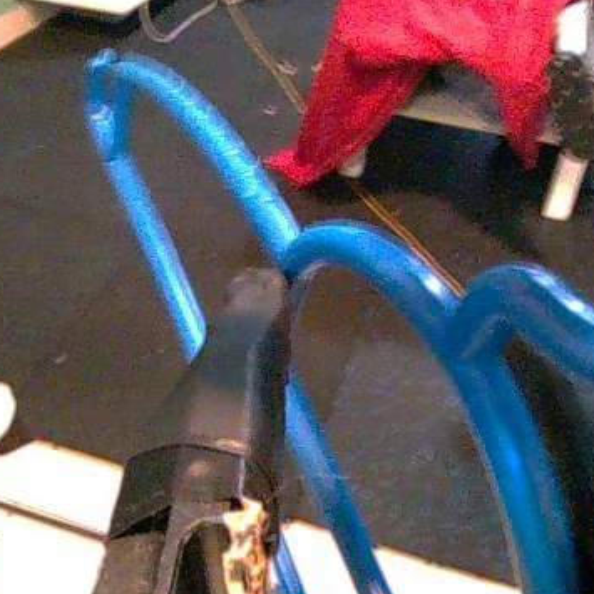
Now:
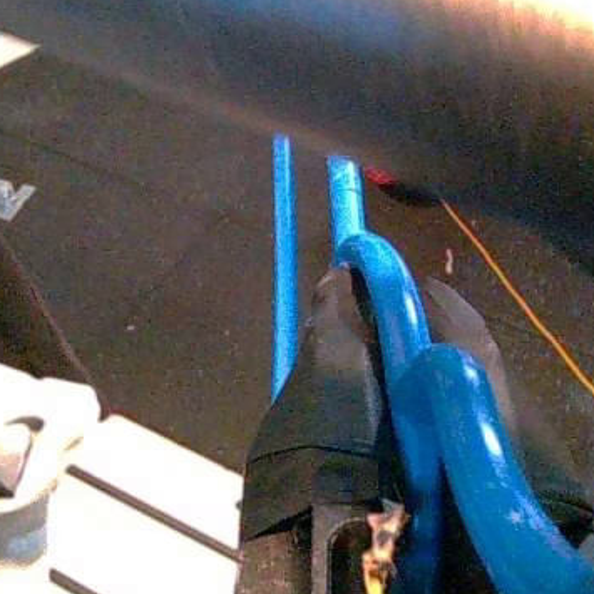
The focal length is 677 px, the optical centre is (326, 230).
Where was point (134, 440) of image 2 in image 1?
[77, 469]
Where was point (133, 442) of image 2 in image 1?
[75, 471]
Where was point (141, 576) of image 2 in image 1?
out of view
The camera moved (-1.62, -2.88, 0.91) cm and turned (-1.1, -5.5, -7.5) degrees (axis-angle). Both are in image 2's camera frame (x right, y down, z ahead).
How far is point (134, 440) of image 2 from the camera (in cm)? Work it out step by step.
Same point in image 1: (77, 469)
Lens distortion: small
With the camera's turn undone = (77, 469) rotated by (1.1, 5.5, 7.5) degrees = (123, 418)
Disparity in y = 418 − 440 = -22 px
Pixels from centre = 418 − 230 = 188 px
Depth = (focal length × move down − pixels from centre × move ahead) ÷ disparity = (677 × (-2.88) − 188 × 0.91) ÷ (-22) = (-1949.76 − 171.08) ÷ (-22) = -2120.84 ÷ (-22) = 96.4 cm
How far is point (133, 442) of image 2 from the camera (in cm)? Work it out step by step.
Same point in image 1: (75, 471)
Lens distortion: small
With the camera's turn undone = (75, 471) rotated by (1.1, 5.5, 7.5) degrees = (121, 420)
Disparity in y = 420 − 442 = -22 px
Pixels from centre = 420 − 230 = 190 px
Depth = (focal length × move down − pixels from centre × move ahead) ÷ disparity = (677 × (-2.88) − 190 × 0.91) ÷ (-22) = (-1949.76 − 172.9) ÷ (-22) = -2122.66 ÷ (-22) = 96.5 cm
